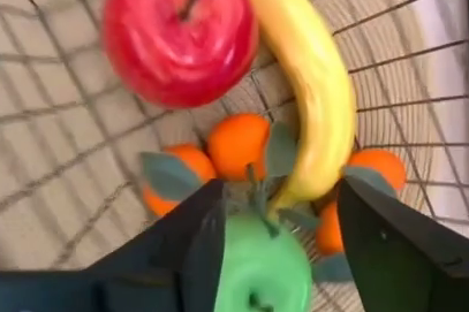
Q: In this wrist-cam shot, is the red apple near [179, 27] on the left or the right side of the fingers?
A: left
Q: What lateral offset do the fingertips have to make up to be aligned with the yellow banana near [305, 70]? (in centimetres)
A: right 2.2
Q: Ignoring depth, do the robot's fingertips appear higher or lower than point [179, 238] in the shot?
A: higher
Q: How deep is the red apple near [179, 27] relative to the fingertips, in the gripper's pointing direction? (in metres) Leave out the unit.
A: 0.077
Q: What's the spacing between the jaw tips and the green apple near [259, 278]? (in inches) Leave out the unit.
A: 3.9
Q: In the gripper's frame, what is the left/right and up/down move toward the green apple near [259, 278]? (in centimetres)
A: left 0.4 and down 8.1
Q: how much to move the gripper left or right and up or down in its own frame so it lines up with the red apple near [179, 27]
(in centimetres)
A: left 4.1 and up 4.0
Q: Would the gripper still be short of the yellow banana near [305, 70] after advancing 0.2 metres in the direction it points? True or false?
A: false
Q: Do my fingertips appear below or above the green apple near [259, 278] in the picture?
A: above
